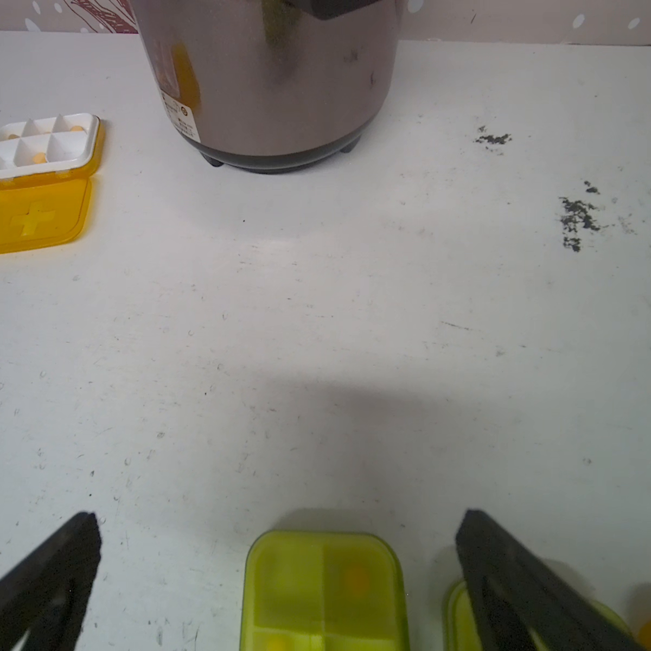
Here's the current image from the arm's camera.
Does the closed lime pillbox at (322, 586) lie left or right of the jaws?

Right

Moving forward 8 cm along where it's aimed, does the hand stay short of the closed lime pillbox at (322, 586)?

Nope

